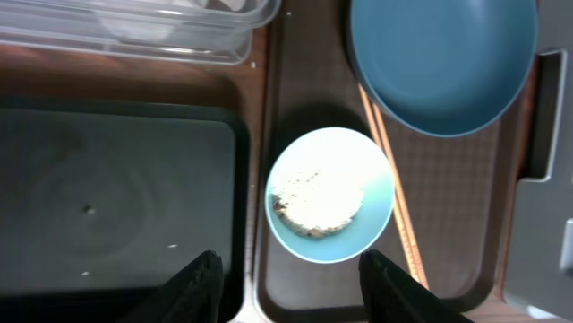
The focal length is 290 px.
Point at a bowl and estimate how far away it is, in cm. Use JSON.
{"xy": [331, 147], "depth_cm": 27.4}
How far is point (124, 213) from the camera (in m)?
0.259
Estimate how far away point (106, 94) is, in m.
0.247
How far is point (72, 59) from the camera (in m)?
0.239
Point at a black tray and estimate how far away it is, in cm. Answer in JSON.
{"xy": [138, 162], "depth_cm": 25.7}
